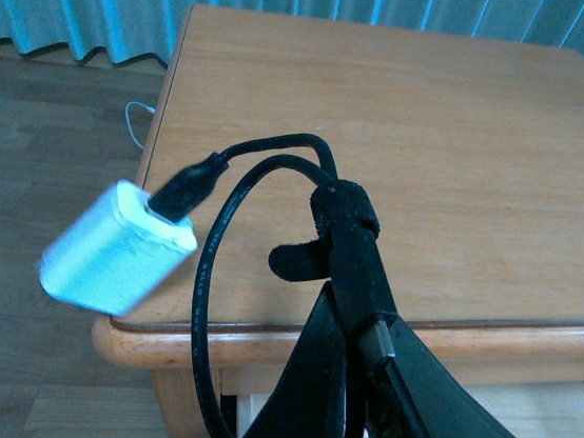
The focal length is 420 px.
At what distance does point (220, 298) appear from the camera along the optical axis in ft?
0.63

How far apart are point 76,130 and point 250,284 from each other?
1081mm

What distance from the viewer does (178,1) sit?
1.22 m

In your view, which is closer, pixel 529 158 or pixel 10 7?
pixel 529 158

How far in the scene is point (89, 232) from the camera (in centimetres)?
15.3

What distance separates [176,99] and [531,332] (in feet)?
0.90

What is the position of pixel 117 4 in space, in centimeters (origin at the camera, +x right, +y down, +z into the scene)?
(-51.2, -63.0, 123.5)

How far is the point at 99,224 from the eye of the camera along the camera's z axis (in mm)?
151

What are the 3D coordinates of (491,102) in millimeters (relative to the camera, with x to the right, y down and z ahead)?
(185, -108, 382)

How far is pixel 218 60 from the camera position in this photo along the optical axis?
0.37 m

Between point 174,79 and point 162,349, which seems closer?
point 162,349

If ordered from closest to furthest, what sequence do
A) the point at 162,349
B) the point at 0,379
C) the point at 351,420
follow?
the point at 351,420, the point at 162,349, the point at 0,379

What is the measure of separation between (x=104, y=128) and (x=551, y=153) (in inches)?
42.19

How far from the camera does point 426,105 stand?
35.8 cm

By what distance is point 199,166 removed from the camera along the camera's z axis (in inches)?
6.52

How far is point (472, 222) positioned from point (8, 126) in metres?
1.19

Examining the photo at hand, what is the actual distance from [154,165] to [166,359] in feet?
0.40

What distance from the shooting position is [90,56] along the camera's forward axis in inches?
53.44

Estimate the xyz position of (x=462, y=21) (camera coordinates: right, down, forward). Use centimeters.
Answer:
(51.4, -59.6, 124.5)

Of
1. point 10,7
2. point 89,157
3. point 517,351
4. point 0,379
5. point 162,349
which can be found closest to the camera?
point 162,349

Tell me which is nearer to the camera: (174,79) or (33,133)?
(174,79)

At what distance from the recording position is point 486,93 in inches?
15.62

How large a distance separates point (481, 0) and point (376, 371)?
1415 mm
